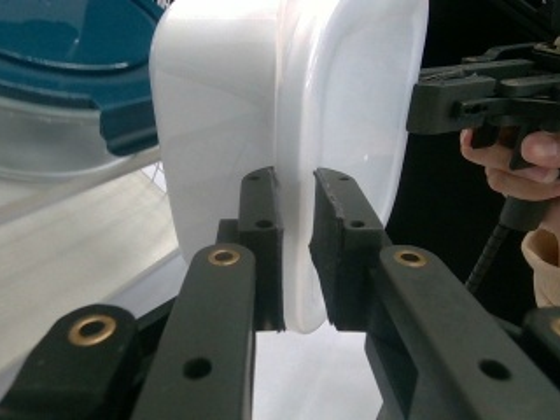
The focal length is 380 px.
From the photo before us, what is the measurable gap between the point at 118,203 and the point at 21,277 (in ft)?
0.445

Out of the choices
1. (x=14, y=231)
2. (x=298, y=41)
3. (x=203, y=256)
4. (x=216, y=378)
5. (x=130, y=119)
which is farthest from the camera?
(x=14, y=231)

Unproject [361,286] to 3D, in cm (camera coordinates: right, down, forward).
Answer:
(1.9, 1.7, 8.7)

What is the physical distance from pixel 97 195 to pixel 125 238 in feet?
0.227

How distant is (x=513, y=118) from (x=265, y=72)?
0.417ft

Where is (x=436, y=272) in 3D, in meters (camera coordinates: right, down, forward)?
(0.030, 0.012, 0.073)

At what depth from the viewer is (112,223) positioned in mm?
425

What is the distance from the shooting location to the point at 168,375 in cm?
4.9

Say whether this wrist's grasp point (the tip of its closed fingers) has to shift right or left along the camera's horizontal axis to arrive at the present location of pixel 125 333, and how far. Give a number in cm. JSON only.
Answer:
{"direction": "left", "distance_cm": 3.1}

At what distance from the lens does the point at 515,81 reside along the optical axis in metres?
0.180

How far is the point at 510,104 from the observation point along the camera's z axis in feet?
0.571

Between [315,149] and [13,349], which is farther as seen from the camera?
[13,349]

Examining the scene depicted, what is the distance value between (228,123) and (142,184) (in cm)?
38.7

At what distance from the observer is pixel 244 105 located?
0.418 feet

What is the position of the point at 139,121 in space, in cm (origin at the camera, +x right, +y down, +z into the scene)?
(-6.6, -4.1, 17.5)

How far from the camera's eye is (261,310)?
86 millimetres

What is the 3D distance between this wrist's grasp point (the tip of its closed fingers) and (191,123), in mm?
63

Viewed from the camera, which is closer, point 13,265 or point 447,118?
point 447,118

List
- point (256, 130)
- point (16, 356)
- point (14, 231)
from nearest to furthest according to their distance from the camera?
point (256, 130) → point (16, 356) → point (14, 231)

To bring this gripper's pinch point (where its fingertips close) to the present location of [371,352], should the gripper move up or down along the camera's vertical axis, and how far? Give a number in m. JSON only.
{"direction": "down", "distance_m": 0.025}

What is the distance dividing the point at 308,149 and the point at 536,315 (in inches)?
2.90

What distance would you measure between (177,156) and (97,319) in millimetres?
103

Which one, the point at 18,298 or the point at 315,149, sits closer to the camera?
the point at 315,149

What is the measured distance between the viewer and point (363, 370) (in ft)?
1.522

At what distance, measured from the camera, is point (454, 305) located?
64mm

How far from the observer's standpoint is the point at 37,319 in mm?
324

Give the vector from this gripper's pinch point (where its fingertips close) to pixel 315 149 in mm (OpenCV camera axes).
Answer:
(4, -26, 8)
